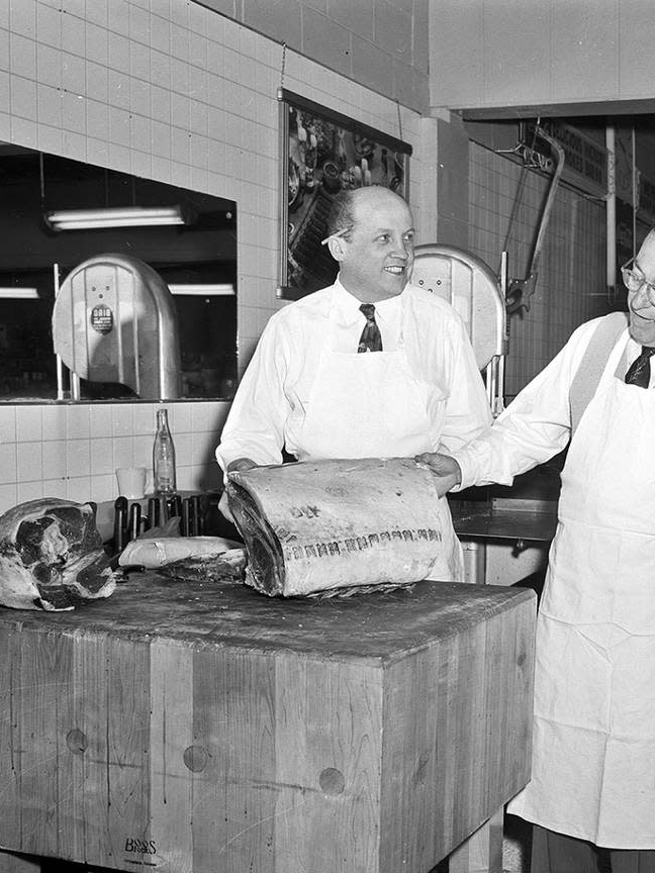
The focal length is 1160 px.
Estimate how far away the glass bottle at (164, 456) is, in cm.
438.7
